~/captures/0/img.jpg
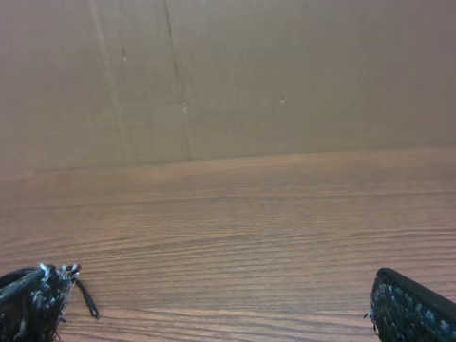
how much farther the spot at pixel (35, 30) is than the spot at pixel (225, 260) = 0.209 m
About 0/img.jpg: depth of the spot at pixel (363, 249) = 0.361 m
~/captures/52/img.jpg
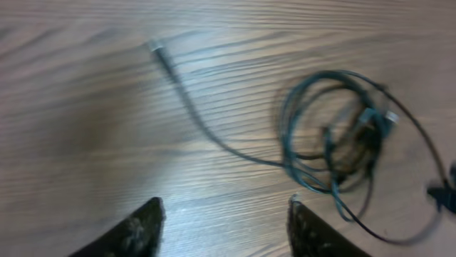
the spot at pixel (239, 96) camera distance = 0.272 m
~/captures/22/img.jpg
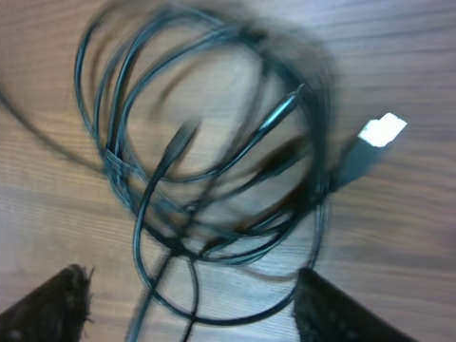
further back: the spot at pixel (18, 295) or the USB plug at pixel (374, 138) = The spot at pixel (18, 295)
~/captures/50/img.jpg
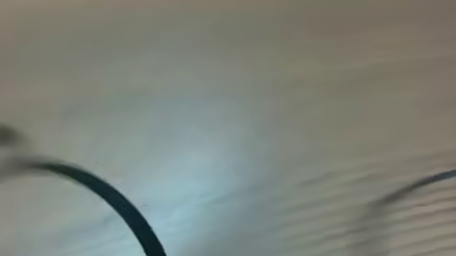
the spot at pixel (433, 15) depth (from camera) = 0.465 m
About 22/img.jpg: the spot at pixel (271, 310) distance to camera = 0.236 m
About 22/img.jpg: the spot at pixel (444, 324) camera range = 0.208 m
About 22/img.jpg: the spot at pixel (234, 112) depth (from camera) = 0.199 m
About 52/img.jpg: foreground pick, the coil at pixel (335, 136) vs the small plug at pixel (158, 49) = The small plug
